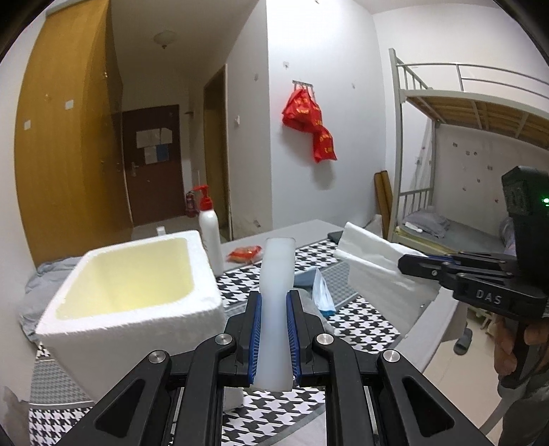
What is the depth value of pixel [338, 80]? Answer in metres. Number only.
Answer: 1.65
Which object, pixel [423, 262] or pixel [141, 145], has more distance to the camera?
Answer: pixel [141, 145]
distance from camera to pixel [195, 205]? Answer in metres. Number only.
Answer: 3.64
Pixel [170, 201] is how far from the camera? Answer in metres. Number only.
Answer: 3.59
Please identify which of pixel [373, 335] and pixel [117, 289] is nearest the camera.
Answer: pixel [117, 289]
